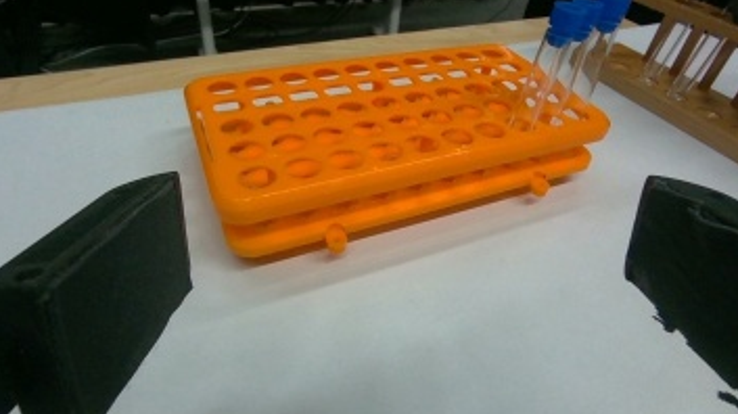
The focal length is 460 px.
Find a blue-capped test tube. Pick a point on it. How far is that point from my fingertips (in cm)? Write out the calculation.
Where the fingertips would meet: pixel (402, 204), depth ~ 11.4 cm
Blue-capped test tube: pixel (565, 19), depth ~ 22.6 cm
Ahead = object depth - fingertip depth = 22.6 - 11.4 = 11.2 cm
Right of the fingertips ~ 9.1 cm
Down from the fingertips ~ -8.5 cm
Straight-line distance = sqrt(ahead**2 + right**2 + down**2) = sqrt(11.2**2 + 9.1**2 + (-8.5)**2) = 16.7 cm
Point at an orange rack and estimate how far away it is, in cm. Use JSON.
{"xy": [350, 147], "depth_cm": 23.9}
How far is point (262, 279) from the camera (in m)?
0.23
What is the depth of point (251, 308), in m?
0.21
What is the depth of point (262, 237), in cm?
22.2
